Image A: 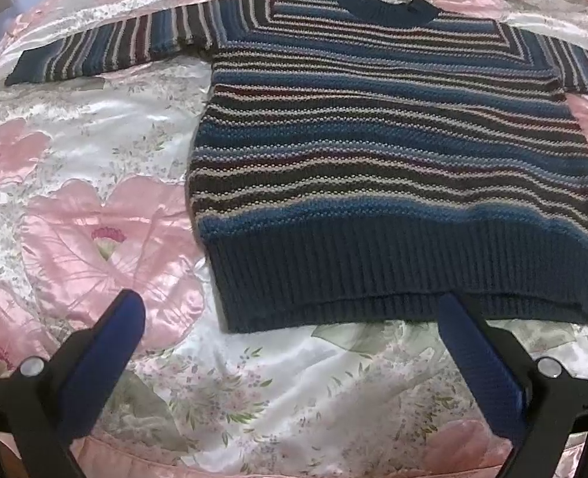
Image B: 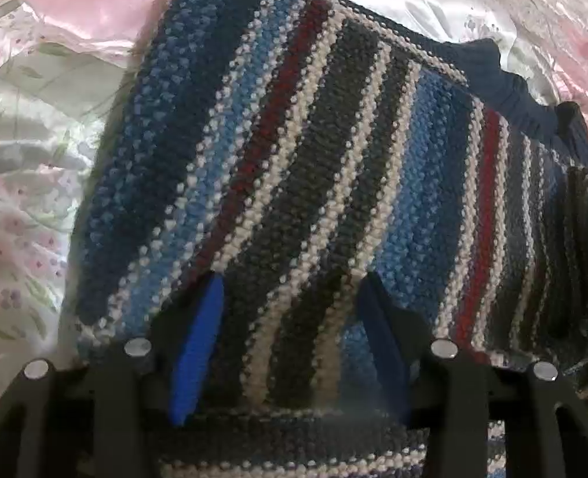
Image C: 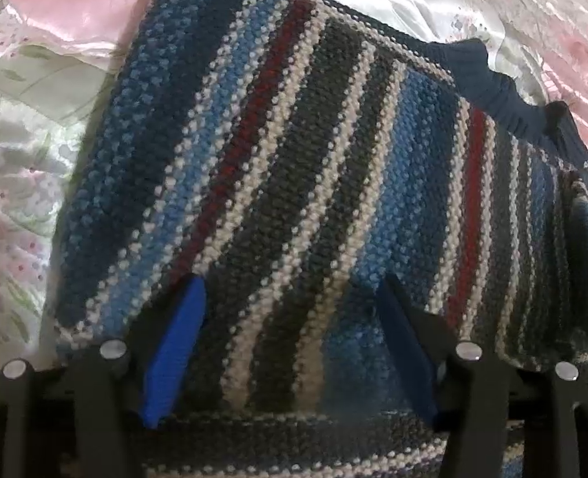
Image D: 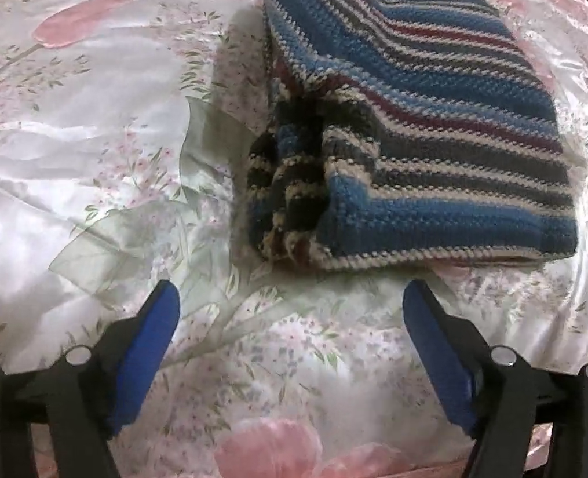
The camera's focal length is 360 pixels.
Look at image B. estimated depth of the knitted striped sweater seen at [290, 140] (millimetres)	122
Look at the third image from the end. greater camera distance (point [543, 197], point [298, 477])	point [543, 197]
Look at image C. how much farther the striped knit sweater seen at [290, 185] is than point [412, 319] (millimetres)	28
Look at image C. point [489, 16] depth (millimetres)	203
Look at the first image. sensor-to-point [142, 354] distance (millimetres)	260
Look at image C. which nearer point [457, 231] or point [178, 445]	point [178, 445]
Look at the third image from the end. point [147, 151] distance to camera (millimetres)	98
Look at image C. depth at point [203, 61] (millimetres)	110
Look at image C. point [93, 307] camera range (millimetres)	87
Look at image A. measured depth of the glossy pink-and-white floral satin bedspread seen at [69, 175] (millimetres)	319
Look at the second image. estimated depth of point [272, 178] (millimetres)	118
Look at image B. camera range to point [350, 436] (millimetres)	110
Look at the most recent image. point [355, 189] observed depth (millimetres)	156
